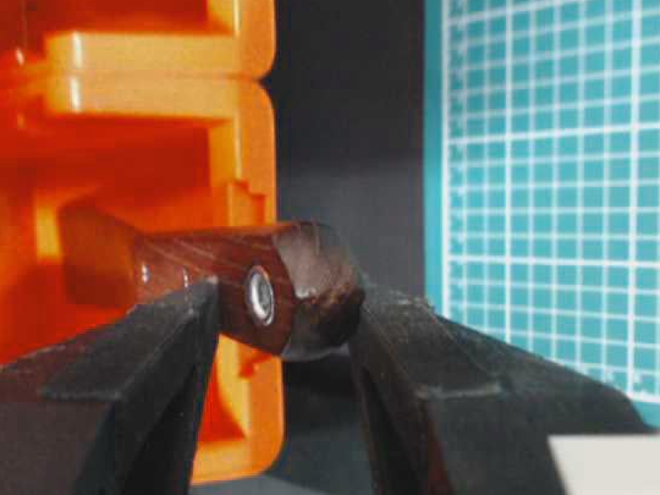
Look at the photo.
<question>What's the depth to the orange container rack @ [138, 69]? In centimetres, please.</question>
<answer>approx. 19.4 centimetres</answer>
<question>What's the depth to point [600, 378]? In centimetres, please.</question>
<answer>approx. 30.3 centimetres</answer>
<question>checking depth order, point [406, 117] or point [631, 176] nearer the camera?</question>
<answer>point [631, 176]</answer>
<question>What's the 3D distance the orange container rack @ [138, 69] to point [572, 282]? In centimetres, please.</question>
<answer>approx. 19.2 centimetres</answer>
<question>Which is at less depth: point [53, 26] or point [380, 77]?</question>
<answer>point [53, 26]</answer>
